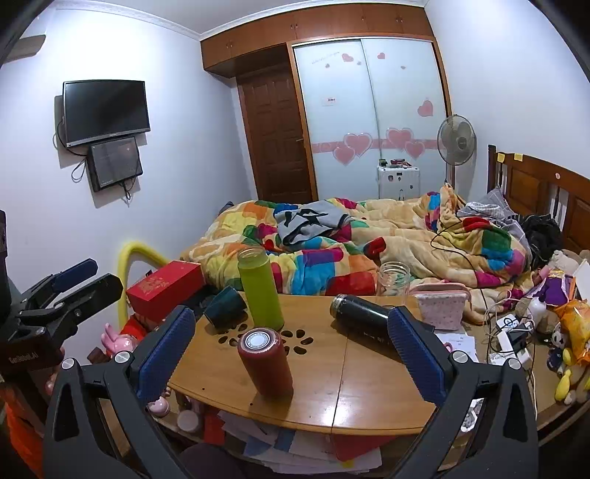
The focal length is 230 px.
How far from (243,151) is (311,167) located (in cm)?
119.2

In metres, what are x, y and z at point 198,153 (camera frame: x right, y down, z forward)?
(-0.911, -0.910, 2.029)

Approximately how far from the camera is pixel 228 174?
2595mm

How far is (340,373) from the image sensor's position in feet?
1.116

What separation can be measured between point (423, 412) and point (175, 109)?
2394mm

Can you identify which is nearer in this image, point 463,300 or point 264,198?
point 463,300

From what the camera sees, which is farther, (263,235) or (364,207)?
(364,207)

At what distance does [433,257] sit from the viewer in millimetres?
694

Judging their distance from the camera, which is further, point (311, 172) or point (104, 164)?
point (311, 172)

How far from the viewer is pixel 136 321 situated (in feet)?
2.292

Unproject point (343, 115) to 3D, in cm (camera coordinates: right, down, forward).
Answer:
(53.2, -128.2, 195.4)

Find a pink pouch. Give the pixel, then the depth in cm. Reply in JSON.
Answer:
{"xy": [440, 305], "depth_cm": 52.8}

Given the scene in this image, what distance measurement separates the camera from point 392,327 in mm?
103

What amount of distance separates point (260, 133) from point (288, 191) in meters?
0.890

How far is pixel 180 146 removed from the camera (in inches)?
69.22

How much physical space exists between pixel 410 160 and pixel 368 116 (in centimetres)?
61.1

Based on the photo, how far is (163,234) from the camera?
1611 mm

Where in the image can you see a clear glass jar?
[393, 278]

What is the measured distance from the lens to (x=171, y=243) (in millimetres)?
1694
